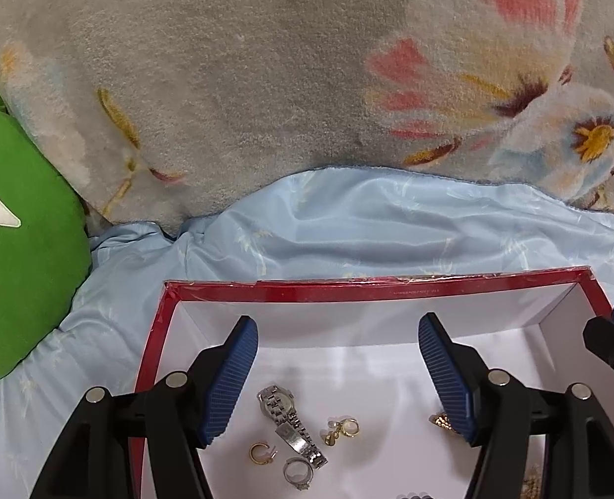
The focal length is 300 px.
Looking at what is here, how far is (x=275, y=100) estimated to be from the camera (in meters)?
0.221

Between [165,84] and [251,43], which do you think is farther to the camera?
[165,84]

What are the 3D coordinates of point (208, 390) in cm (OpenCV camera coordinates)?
(-2.6, 3.6, 7.0)

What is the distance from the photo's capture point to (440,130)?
23.3 cm

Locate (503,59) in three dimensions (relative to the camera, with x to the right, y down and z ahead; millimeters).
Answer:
(147, -146, 163)

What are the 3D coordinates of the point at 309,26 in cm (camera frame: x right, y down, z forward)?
(-0.2, -15.0, 16.6)

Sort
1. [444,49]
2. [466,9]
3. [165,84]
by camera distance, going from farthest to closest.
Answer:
[165,84] > [444,49] > [466,9]

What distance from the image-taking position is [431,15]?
0.481ft

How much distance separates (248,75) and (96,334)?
0.904 feet

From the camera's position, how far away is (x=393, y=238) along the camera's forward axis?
26.8 cm

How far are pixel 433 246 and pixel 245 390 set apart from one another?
205mm

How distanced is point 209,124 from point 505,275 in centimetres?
25.8

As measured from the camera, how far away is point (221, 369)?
7.9cm

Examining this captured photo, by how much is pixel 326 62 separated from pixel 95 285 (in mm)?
325

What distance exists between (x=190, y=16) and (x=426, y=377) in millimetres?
327

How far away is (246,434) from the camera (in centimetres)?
19.7

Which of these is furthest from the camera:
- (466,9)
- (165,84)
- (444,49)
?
(165,84)

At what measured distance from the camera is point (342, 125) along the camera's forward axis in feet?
0.786

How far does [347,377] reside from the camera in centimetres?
22.6

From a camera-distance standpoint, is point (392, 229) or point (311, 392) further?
point (392, 229)

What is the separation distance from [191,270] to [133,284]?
6.3cm

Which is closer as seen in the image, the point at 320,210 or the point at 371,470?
the point at 371,470

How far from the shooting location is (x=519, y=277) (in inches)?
6.89
